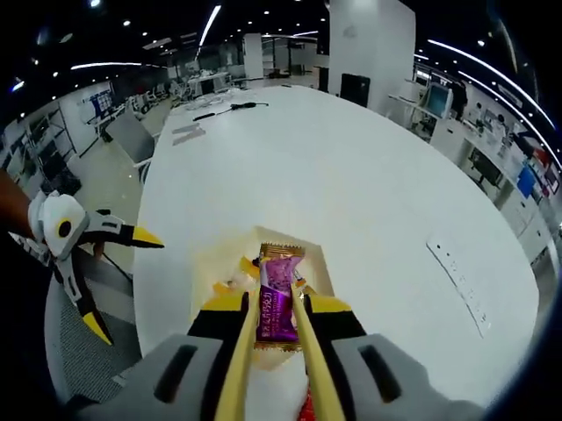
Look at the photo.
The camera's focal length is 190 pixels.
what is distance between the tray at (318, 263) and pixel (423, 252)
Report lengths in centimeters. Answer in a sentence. The Euclidean distance from the tray at (318, 263) to pixel (423, 252) measures 23.8 cm.
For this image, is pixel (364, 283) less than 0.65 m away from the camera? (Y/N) Y
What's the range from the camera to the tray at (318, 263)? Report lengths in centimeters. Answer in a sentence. The tray at (318, 263) sits 26.8 cm from the camera.
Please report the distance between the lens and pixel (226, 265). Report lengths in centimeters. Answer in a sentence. From where the picture was taken, pixel (226, 265) is about 28.4 cm away.
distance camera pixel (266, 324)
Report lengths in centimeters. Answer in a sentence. From the lens, pixel (266, 324) is about 10.9 cm away.
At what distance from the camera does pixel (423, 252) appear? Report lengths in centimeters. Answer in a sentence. The range from the camera to pixel (423, 252) is 28.6 cm.
